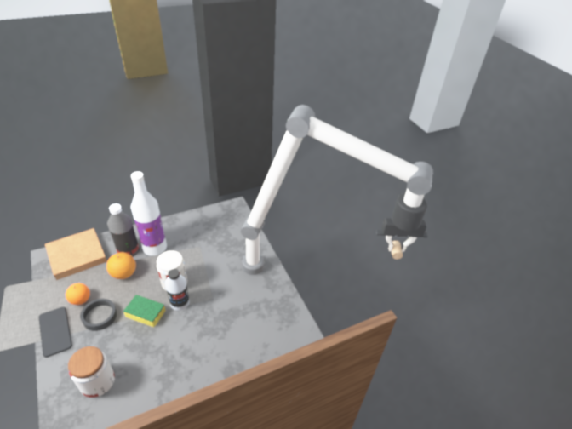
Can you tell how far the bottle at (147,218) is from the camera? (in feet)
About 4.1 feet.
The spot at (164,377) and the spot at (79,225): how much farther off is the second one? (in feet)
4.1 feet more distance.
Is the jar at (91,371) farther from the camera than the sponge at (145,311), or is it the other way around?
The sponge lies farther out.
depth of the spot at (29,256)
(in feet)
7.1 feet from the camera.
